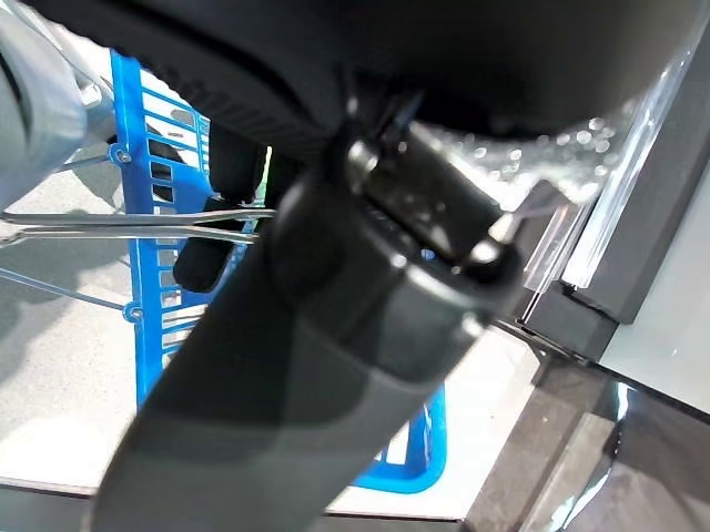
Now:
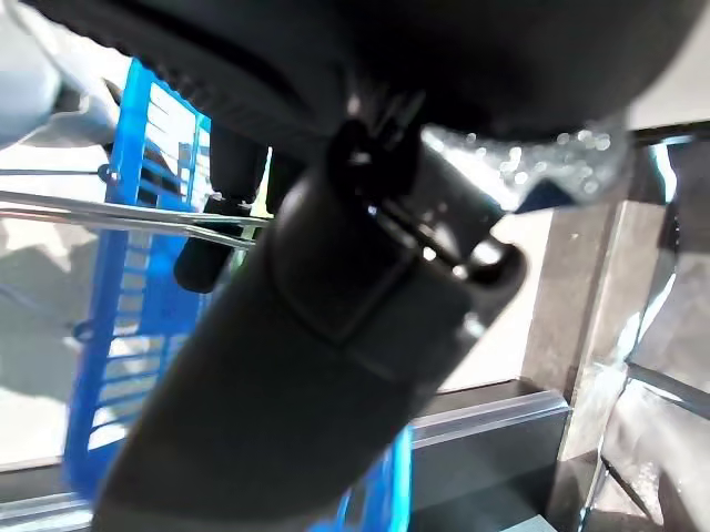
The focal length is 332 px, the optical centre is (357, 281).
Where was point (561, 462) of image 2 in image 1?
out of view
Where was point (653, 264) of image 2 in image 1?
[595, 463]
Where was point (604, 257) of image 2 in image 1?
[562, 449]
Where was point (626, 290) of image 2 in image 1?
[570, 479]
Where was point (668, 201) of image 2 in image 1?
[618, 420]
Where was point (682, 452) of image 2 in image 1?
out of view
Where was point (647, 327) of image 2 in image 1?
[577, 513]
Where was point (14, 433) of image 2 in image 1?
[54, 460]
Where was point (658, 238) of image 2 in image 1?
[604, 445]
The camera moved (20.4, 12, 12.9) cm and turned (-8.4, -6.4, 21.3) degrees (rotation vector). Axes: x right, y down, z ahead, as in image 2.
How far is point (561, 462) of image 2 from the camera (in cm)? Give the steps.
In image 1: out of view, so can't triangulate
Depth by eye ≈ 76.4 cm
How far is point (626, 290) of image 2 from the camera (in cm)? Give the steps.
In image 1: (570, 479)
Lens distortion: small
Without the rotation = (570, 479) rotated by (8.4, 6.4, -21.3) degrees = (664, 336)
Shift in y = 336 − 290 = 46 px
Pixels from centre = 336 − 281 = 55 px
Depth = (focal length × move down − pixels from centre × move ahead) ÷ shift = (332 × 12 − 55 × 12.9) ÷ 46 = (3984 − 709.5) ÷ 46 = 3274.5 ÷ 46 = 71.2 cm
